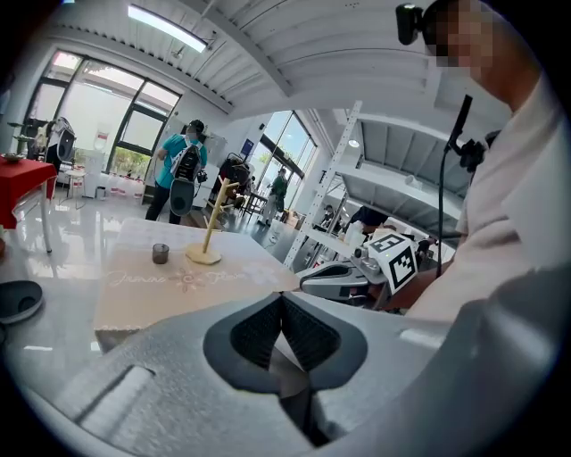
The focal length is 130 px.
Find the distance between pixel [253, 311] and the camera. 0.074 metres.
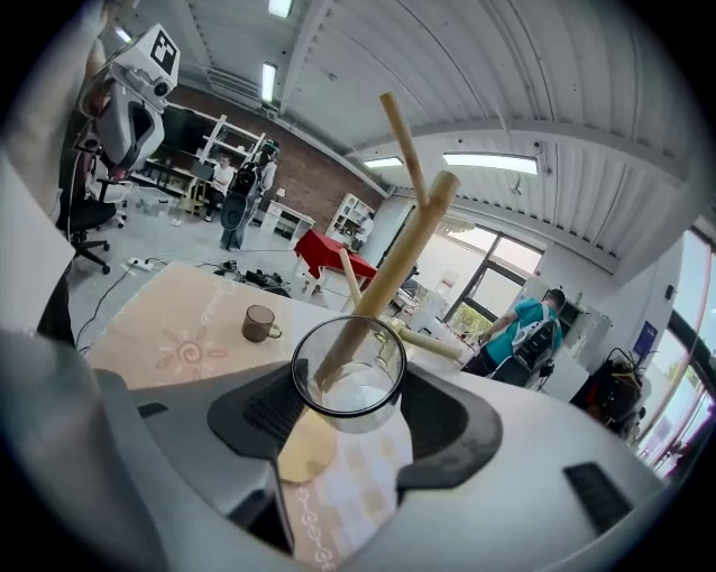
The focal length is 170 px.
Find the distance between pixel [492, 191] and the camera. 2.280 metres.
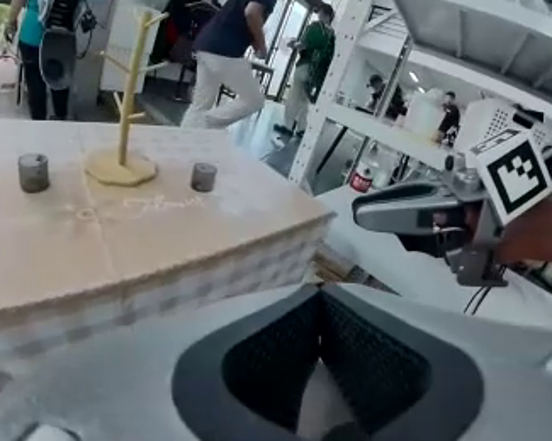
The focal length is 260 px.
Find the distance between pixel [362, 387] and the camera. 0.090 metres.
